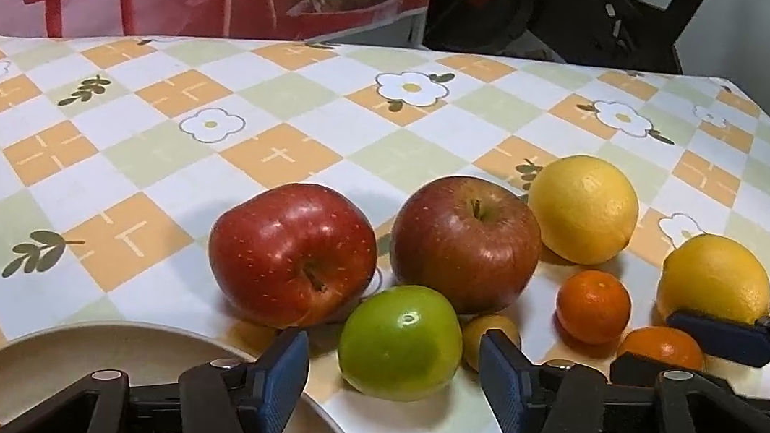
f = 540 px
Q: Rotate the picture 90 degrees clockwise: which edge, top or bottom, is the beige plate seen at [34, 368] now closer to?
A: top
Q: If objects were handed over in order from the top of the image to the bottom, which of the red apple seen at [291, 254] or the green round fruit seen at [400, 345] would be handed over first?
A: the red apple
